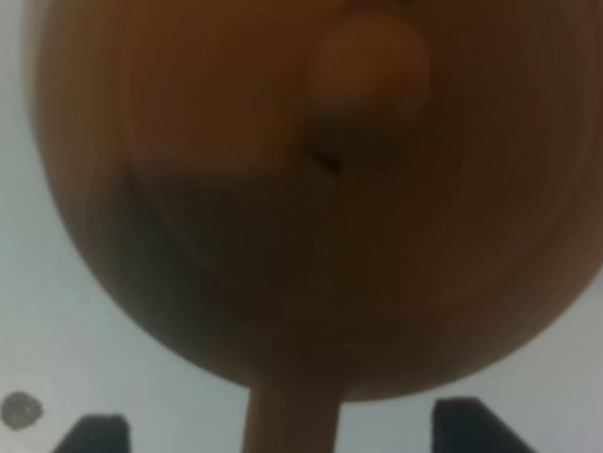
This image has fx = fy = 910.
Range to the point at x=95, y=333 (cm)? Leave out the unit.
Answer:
19.4
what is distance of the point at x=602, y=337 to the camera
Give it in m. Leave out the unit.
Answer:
0.200
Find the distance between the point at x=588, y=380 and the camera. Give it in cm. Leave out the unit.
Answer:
20.2
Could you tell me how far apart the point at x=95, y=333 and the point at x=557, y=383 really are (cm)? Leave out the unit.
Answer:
9.9
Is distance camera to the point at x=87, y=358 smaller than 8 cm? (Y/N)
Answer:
N.
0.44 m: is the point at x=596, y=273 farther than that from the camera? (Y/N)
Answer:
N.
